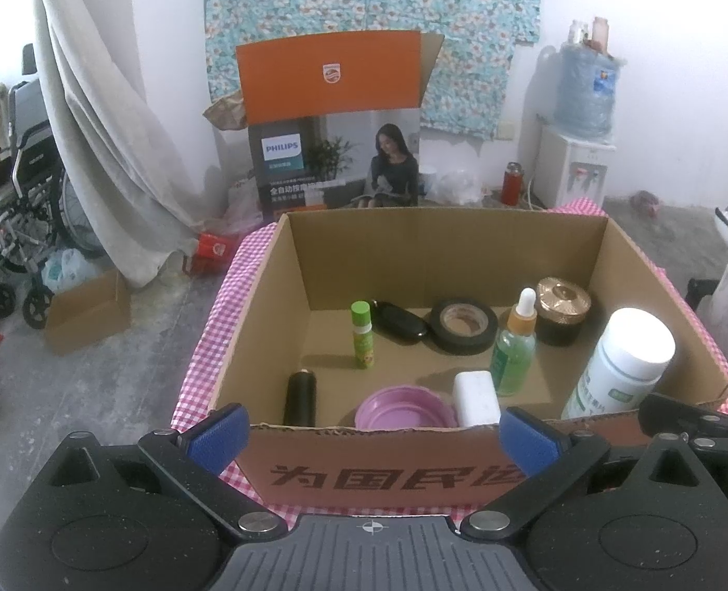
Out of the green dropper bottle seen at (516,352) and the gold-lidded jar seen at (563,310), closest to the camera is the green dropper bottle.
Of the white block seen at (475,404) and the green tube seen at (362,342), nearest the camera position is the white block.
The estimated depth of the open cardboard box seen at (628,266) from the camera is 275 mm.
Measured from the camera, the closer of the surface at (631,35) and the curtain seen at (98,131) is the curtain seen at (98,131).
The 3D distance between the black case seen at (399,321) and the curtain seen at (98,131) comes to 1005 mm.
